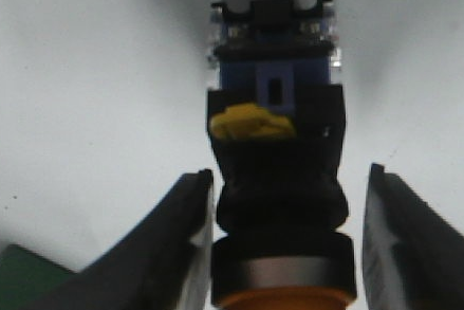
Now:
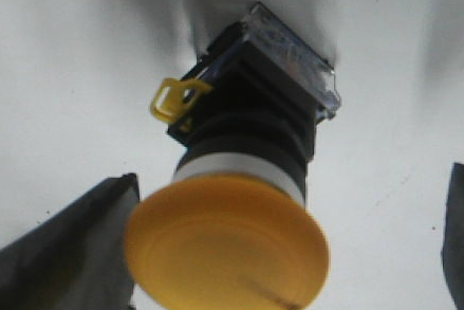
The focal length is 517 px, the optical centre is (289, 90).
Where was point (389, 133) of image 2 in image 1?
[375, 104]
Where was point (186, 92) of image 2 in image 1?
moved
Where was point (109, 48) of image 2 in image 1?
[63, 18]
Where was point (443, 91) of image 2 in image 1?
[432, 56]
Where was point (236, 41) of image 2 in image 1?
moved
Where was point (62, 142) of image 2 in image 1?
[24, 123]
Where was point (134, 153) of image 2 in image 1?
[102, 133]
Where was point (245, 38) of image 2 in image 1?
moved
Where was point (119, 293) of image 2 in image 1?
on the gripper
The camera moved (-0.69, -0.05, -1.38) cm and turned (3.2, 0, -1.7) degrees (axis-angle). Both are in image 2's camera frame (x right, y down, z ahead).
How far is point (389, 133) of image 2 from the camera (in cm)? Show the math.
Match in image 1: (375, 104)
Lens distortion: small
Without the rotation = (375, 104) rotated by (-3.2, 0, 1.7) degrees = (374, 136)
Shift in x = 374 - 389 = -15 px
Pixels from centre = 374 - 289 = 85 px
Depth = (focal length × move right - pixels from centre × move ahead) / shift = (517 × (-0.69) - 85 × (-1.38)) / (-15) = (-356.73 - (-117.3)) / (-15) = -239.43 / (-15) = 16.0 cm
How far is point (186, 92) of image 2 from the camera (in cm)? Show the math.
Match in image 1: it moved, so can't triangulate
Depth ≈ 12.1 cm
